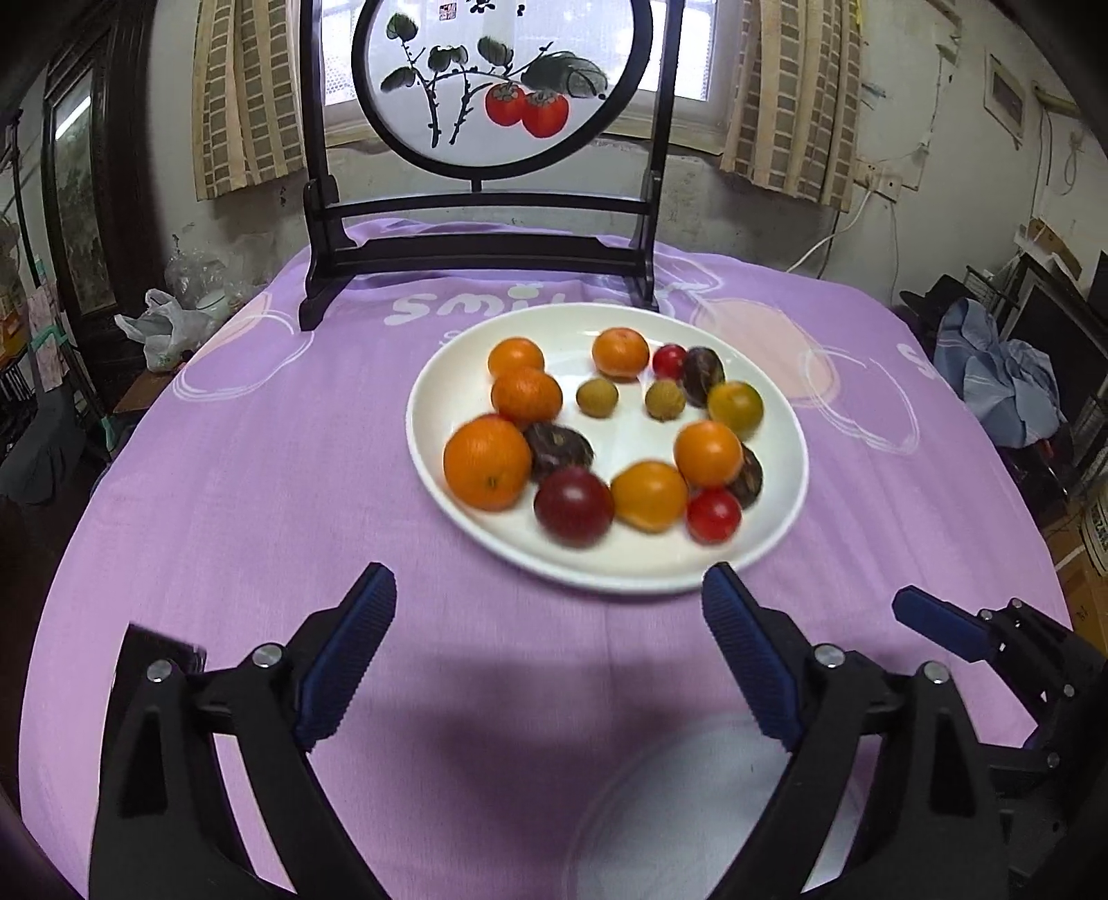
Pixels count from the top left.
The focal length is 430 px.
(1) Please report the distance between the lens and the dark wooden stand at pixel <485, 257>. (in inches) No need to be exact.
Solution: 16
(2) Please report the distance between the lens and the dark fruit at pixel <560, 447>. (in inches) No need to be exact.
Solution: 9
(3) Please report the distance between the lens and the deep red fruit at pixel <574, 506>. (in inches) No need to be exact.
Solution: 8
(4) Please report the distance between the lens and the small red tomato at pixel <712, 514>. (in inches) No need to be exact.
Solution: 8
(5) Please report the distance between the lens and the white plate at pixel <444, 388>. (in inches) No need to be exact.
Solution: 11
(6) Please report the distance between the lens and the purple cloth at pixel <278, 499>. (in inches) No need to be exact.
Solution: 9
